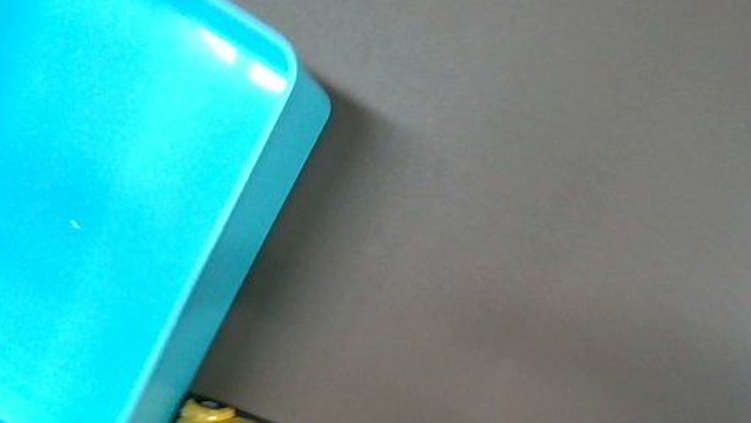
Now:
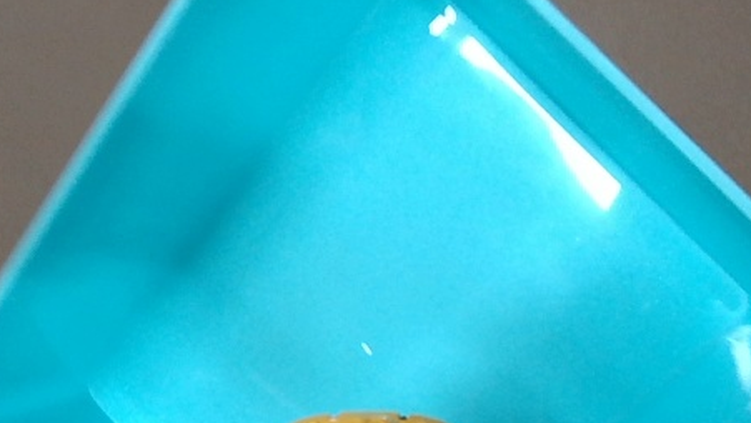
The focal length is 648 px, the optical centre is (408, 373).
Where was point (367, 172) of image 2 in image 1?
[27, 76]
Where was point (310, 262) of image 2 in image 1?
[9, 165]
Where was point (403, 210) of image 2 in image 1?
[65, 100]
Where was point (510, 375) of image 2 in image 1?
[186, 211]
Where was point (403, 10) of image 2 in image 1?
out of view
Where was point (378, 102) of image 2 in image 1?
[17, 15]
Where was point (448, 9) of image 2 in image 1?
out of view
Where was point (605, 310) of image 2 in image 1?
[235, 136]
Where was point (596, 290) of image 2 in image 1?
[224, 122]
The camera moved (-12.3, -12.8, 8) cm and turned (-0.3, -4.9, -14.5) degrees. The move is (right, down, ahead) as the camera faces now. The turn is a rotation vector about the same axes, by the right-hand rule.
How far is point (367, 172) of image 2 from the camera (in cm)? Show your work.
Match in image 1: (27, 76)
Lens distortion: small
Corrected for the turn = (27, 76) rotated by (0.3, 4.9, 14.5) degrees = (179, 8)
Parallax in x = 179 - 367 = -188 px
Pixels from centre = 179 - 408 = -229 px
Depth = (focal length × move right - pixels from centre × move ahead) / parallax = (648 × (-12.3) - (-229) × 8) / (-188) = (-7970.4 - (-1832)) / (-188) = -6138.4 / (-188) = 32.7 cm
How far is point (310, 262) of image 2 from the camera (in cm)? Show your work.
Match in image 1: (9, 165)
Lens distortion: small
Corrected for the turn = (9, 165) rotated by (0.3, 4.9, 14.5) degrees = (142, 88)
Parallax in y = 88 - 262 = -174 px
Pixels from centre = 88 - 373 = -285 px
Depth = (focal length × move down - pixels from centre × move ahead) / parallax = (648 × (-12.8) - (-285) × 8) / (-174) = (-8294.4 - (-2280)) / (-174) = -6014.4 / (-174) = 34.6 cm
